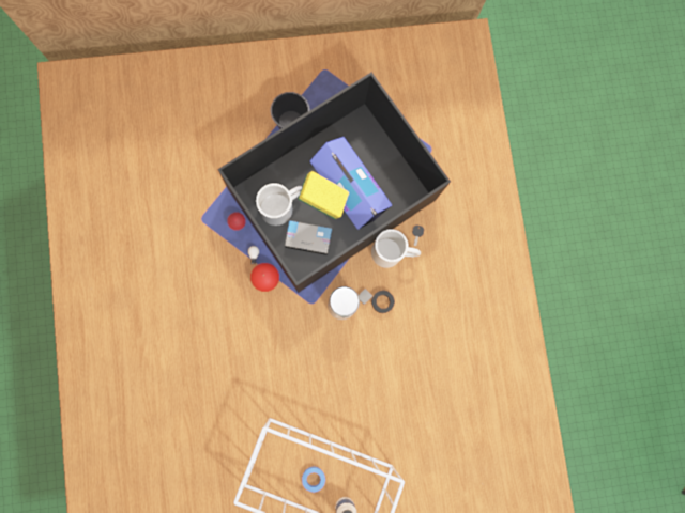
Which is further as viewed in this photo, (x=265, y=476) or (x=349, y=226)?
(x=349, y=226)

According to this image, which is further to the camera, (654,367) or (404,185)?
(654,367)

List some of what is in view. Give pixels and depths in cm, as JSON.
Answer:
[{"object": "box", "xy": [352, 181], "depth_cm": 141.7}, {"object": "sponge", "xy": [323, 196], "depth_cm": 139.3}, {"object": "mug", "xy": [391, 249], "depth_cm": 152.6}]

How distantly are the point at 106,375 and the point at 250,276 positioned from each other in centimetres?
39.5

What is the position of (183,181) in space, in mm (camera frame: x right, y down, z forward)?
(-378, -179, 1530)

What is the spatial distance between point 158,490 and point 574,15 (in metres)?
2.148

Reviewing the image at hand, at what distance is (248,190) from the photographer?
153.1 cm

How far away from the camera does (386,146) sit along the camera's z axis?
1.564m

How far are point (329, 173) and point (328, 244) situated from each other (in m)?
0.163

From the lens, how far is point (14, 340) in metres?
2.131

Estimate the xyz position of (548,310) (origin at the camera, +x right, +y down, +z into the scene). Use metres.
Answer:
(0.716, 0.188, 2.236)

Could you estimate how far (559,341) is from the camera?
2221 mm

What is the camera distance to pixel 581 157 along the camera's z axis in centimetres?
232.7

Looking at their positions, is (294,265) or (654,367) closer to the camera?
(294,265)

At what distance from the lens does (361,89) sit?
1.460 m

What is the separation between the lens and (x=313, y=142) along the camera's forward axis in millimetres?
1556

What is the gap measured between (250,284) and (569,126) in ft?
4.735

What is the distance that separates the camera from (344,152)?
4.742ft
